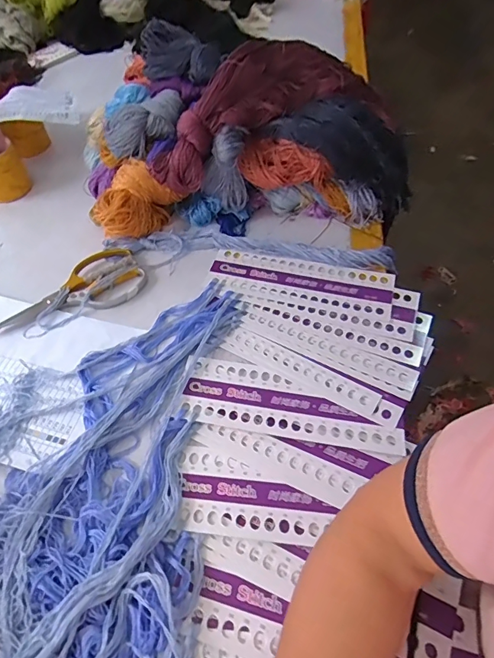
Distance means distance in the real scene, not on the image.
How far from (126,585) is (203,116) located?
1.779ft

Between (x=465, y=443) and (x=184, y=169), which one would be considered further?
(x=184, y=169)

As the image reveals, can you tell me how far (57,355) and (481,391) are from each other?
119.2 cm

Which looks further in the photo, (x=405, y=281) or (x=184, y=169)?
(x=405, y=281)

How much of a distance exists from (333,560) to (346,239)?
470 mm

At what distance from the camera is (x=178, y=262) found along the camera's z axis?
2.006ft

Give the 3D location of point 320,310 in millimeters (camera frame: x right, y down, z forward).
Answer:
(91, -23, 549)

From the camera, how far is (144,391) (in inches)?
18.65

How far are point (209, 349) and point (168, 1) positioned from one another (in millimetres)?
1222

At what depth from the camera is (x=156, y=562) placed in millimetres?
357

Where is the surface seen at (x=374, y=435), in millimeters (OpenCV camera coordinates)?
(129, 110, 444)

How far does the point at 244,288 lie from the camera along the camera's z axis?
1.874ft

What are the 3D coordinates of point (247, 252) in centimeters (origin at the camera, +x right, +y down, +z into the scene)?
(-0.2, -10.9, 61.5)

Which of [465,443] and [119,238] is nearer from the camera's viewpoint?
[465,443]

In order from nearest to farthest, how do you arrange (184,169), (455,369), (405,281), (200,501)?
(200,501), (184,169), (455,369), (405,281)

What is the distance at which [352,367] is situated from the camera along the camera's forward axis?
495 millimetres

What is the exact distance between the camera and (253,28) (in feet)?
3.905

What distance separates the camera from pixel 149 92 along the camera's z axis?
614mm

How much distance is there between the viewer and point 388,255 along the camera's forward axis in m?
0.602

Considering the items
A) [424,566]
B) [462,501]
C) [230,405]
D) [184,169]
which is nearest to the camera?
[462,501]

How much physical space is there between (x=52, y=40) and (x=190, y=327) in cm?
110.7

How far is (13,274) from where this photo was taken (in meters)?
0.596

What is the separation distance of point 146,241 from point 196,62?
0.805 ft
